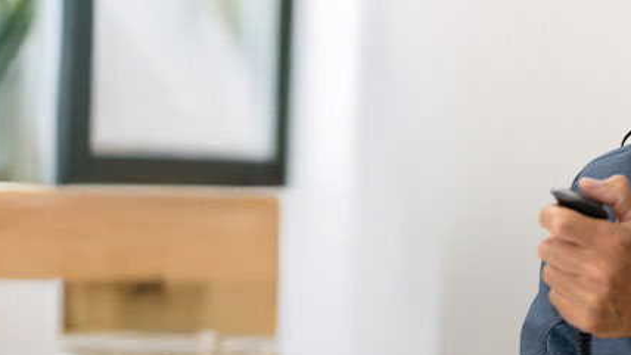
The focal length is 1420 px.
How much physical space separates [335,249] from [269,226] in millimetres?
151

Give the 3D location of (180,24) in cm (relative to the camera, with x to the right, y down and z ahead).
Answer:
(-28, -32, 301)

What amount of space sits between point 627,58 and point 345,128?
70 cm

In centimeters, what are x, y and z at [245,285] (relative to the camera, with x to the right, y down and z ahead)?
(-14, 22, 298)

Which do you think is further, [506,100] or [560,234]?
[506,100]

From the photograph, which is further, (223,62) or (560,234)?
(223,62)

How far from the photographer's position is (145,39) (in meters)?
2.97

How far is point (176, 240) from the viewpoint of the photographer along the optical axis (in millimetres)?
2917

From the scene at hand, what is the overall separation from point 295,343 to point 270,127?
0.48 m

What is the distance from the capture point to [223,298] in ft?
9.74

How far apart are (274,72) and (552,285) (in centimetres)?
209

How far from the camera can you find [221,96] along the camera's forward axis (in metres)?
3.09

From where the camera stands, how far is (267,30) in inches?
123

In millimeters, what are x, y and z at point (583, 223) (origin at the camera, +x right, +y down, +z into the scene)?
(197, 34, 1038)

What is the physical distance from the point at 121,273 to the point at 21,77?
0.46 metres

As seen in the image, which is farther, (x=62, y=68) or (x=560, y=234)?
(x=62, y=68)

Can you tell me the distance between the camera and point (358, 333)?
295 centimetres

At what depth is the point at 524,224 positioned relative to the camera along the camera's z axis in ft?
10.2

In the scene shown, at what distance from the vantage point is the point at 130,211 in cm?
286

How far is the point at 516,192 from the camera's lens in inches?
122

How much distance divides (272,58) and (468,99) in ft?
1.44
